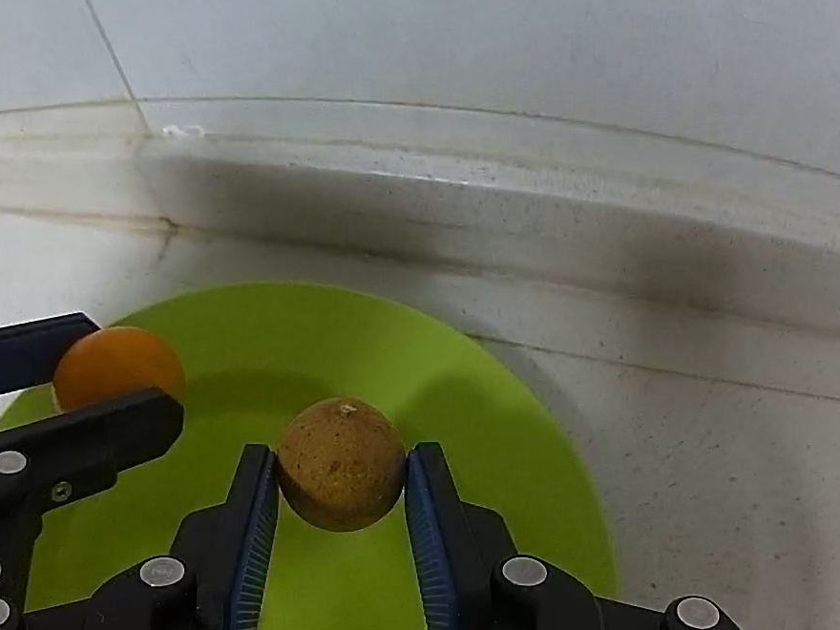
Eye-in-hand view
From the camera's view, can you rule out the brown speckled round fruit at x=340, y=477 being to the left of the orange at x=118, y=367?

yes

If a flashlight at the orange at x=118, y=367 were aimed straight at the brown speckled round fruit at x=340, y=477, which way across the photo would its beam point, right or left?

right

